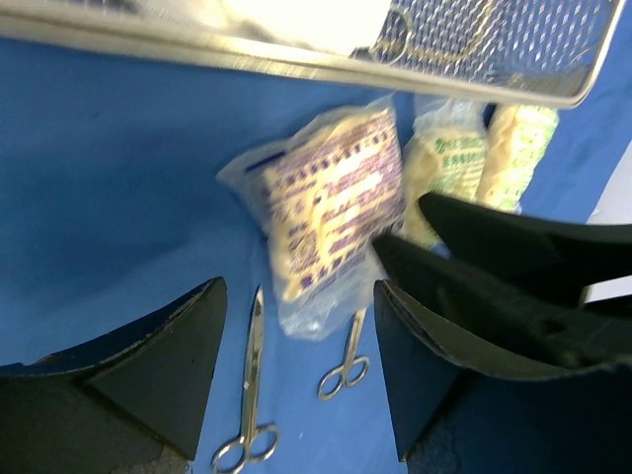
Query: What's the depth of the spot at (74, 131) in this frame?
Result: It's about 0.129m away.
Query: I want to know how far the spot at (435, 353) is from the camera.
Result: 0.078m, roughly.
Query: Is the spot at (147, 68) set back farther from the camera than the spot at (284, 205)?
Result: no
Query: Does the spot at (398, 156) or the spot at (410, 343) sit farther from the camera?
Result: The spot at (398, 156) is deeper.
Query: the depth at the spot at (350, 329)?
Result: Looks like 0.283m.
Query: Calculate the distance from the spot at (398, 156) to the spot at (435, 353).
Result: About 0.141m, straight-line.
